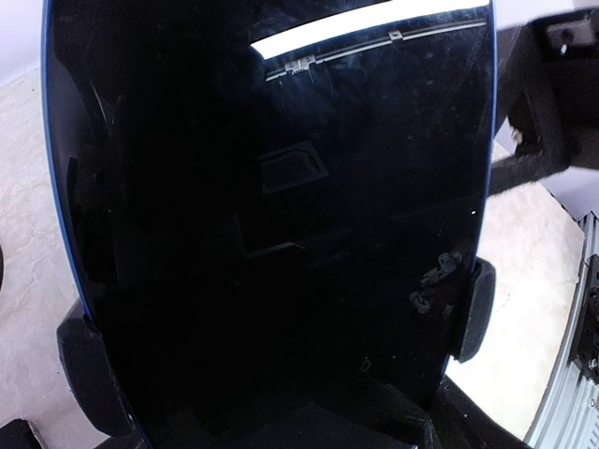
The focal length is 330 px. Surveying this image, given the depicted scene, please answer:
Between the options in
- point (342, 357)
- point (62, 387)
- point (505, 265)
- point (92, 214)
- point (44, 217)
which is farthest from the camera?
point (505, 265)

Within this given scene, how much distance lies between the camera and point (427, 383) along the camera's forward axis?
3.05 inches

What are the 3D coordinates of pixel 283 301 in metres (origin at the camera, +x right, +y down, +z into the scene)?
(-0.003, 0.015, 0.064)

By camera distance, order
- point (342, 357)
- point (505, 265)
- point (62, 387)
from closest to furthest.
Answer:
point (342, 357) → point (62, 387) → point (505, 265)

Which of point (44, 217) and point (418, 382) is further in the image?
point (44, 217)

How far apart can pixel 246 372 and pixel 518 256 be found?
1.194 feet

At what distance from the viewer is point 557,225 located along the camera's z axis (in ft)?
1.230

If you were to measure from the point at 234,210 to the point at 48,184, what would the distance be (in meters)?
0.288

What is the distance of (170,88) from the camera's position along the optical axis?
48 millimetres

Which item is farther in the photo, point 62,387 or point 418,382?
point 62,387

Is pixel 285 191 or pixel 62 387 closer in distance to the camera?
pixel 285 191

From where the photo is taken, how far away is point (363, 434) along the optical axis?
7.9 centimetres

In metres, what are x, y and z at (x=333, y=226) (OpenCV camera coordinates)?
(0.006, 0.000, 0.062)

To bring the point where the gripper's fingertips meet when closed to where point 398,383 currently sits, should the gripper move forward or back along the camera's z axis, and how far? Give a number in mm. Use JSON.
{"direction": "back", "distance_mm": 19}

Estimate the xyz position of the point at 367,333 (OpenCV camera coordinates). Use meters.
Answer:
(0.015, 0.024, 0.070)

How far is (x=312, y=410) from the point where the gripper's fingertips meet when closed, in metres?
0.020

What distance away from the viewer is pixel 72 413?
15.8cm

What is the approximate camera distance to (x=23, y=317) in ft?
0.589

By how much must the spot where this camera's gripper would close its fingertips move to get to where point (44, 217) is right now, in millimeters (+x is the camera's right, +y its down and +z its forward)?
(-220, -57, 130)

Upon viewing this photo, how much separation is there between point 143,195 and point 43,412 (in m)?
0.222

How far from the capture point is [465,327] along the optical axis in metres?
0.073

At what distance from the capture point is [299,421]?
0.245ft

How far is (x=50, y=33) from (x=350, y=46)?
53 mm

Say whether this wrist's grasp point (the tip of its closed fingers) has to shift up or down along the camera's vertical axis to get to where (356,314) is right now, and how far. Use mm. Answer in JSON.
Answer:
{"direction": "up", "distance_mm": 32}

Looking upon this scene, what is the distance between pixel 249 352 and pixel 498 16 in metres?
0.569

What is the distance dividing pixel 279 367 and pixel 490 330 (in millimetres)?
274

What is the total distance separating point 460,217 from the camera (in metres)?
0.067
